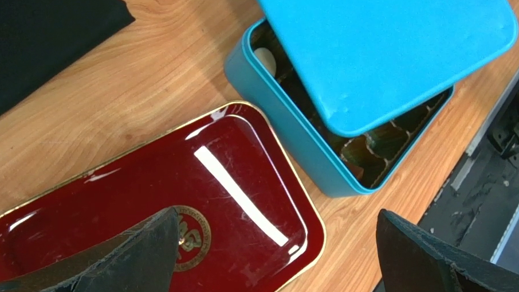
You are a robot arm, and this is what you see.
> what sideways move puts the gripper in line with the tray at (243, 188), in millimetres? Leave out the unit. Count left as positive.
33
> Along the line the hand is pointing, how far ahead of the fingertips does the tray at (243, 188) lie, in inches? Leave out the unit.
5.1
